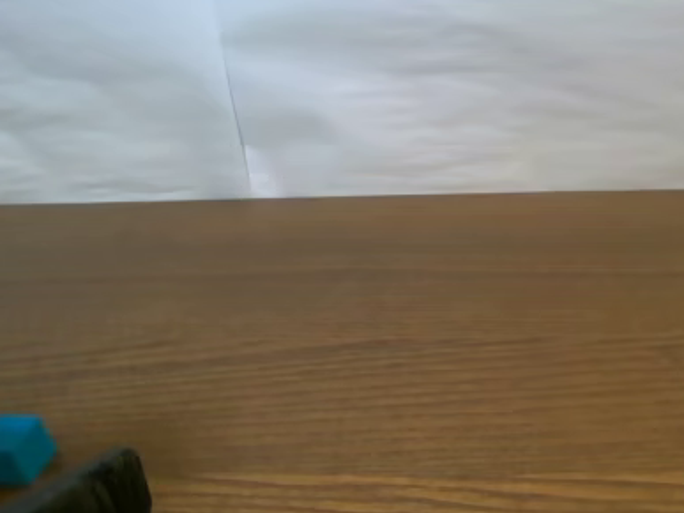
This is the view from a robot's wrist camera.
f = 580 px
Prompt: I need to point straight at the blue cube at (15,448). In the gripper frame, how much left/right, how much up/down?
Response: left 0.224 m, then down 0.143 m

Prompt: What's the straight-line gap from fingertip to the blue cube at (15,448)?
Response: 0.308 m

